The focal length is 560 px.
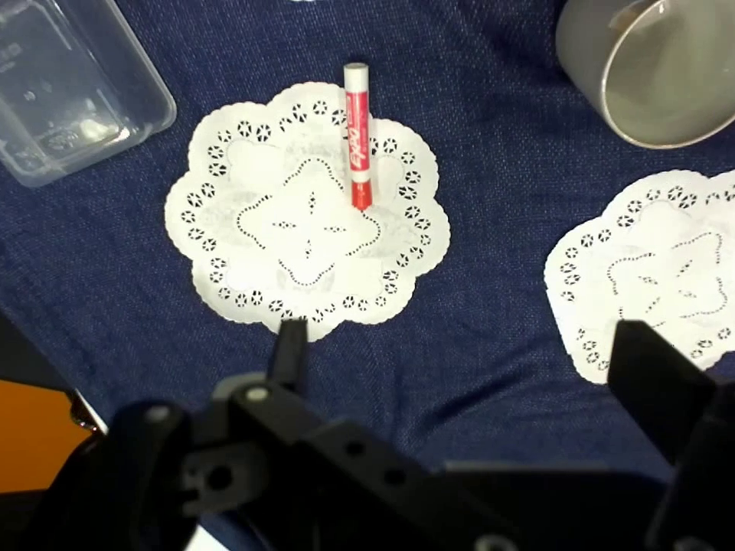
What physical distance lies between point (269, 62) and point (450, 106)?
144 millimetres

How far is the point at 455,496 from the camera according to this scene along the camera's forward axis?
0.257 feet

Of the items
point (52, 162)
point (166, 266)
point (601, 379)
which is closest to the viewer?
point (52, 162)

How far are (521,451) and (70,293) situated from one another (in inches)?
21.14

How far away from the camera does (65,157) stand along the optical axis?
15.93 inches

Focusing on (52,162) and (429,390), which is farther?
(429,390)

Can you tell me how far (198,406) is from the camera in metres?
0.646

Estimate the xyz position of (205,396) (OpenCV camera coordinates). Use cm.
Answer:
(-18.5, 13.8, 63.6)

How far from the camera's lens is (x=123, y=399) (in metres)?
0.635

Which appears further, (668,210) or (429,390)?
(429,390)

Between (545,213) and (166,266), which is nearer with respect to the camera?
(545,213)

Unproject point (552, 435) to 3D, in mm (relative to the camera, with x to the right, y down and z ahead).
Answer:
(218, 190, 670)

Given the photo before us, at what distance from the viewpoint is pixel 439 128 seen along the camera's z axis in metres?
0.455

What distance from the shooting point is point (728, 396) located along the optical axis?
11.7 centimetres

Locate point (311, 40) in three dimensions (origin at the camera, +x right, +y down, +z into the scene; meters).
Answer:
(-0.041, -0.173, 0.413)

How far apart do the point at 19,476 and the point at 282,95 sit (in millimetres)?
2041

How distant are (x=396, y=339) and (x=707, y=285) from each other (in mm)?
303

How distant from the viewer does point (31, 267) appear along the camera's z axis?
1.733 feet

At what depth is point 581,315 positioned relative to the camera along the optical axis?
1.869 ft

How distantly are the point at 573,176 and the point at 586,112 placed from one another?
0.184ft

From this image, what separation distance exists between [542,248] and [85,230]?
0.420 metres

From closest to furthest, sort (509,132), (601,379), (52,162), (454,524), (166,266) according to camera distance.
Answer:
1. (454,524)
2. (52,162)
3. (509,132)
4. (166,266)
5. (601,379)

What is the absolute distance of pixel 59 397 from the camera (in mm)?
1682
